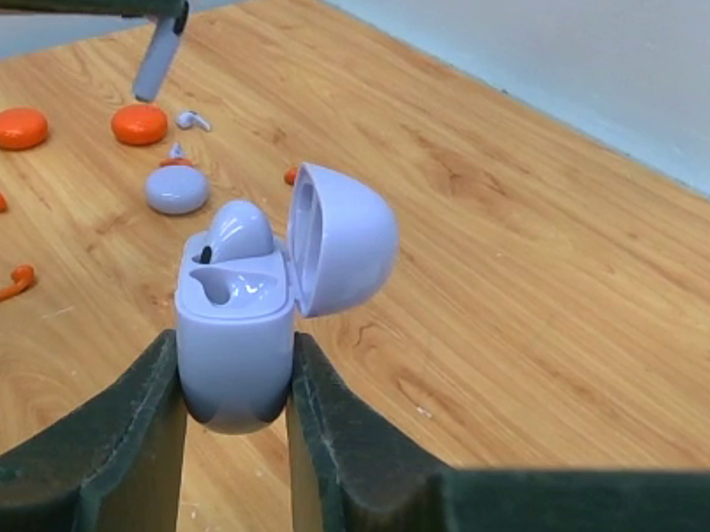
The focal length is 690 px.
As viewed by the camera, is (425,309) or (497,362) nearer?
(497,362)

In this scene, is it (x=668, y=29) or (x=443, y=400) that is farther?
(x=668, y=29)

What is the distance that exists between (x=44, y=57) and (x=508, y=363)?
567mm

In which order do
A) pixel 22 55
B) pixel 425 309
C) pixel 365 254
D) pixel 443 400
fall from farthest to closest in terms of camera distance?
pixel 22 55 → pixel 425 309 → pixel 443 400 → pixel 365 254

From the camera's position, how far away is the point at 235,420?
11.6 centimetres

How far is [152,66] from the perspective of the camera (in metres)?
0.151

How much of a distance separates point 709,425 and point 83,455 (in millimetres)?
421

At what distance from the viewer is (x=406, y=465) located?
0.081 meters

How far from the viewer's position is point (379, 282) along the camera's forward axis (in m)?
0.118

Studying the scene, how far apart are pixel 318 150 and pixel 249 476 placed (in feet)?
1.073

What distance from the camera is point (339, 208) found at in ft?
0.370

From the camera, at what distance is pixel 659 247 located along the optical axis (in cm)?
54.9

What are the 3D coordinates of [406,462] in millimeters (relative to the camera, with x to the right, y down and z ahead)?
(6, 23, 83)

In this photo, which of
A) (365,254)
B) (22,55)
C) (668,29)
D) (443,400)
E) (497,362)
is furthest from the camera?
(22,55)

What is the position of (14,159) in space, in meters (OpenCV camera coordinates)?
(-0.286, -0.090, 0.546)

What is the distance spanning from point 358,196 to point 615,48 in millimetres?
609

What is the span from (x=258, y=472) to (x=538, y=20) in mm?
536

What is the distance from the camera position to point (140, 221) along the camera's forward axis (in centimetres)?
50.1

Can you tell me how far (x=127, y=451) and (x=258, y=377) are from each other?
0.033 metres

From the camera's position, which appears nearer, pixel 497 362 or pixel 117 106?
pixel 497 362

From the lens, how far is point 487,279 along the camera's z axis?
19.56 inches

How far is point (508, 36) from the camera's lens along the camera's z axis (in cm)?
72.5

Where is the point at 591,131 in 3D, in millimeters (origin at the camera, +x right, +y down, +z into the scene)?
(228, -132, 700)
